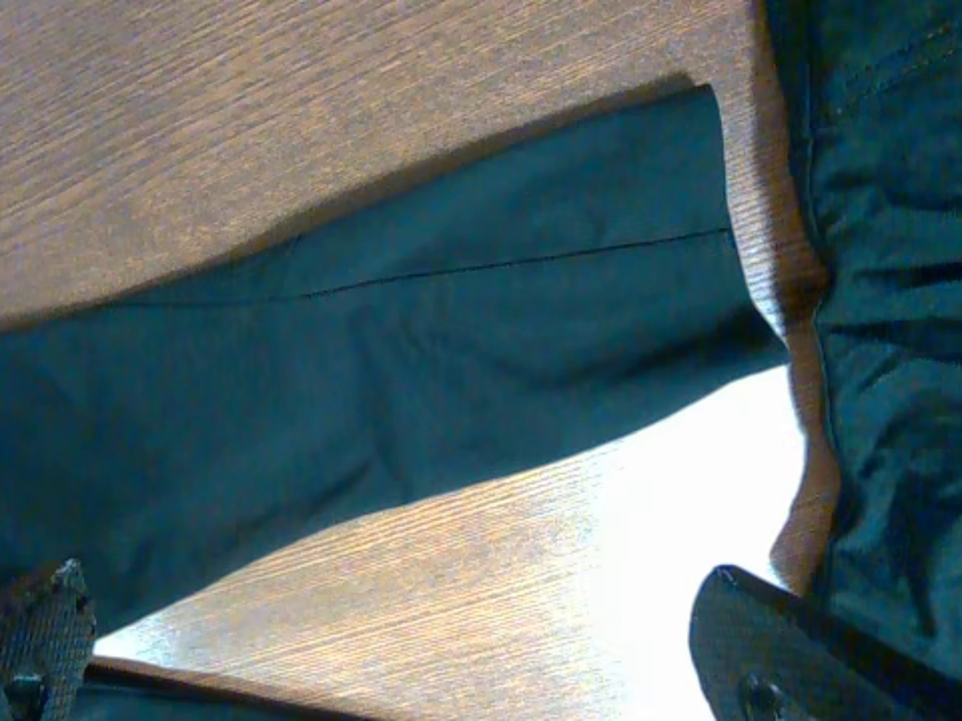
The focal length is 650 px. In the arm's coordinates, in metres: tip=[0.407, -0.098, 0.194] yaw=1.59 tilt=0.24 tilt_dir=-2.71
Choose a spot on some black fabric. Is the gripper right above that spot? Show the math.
Black fabric: pixel (465, 333)
Where the gripper would land: (438, 344)
Error right in the picture ≈ 0.012 m
Error up in the picture ≈ 0.005 m
Picture right, in the arm's axes = (cos(yaw), sin(yaw)) = (cos(1.59), sin(1.59)) = (-0.019, 1.000)
Picture up, in the arm's axes = (-sin(yaw), cos(yaw)) = (-1.000, -0.019)
Move = error right × picture right + error up × picture up = 0.012 × (-0.019, 1.000) + 0.005 × (-1.000, -0.019) = (-0.005, 0.012) m
New position = tip + move = (0.407, -0.098) + (-0.005, 0.012) = (0.402, -0.086) m
Length of the move = √((-0.005)² + 0.012²) = 0.013 m
Lined up (within 0.02 m)? 0.013 < 0.02, so yes
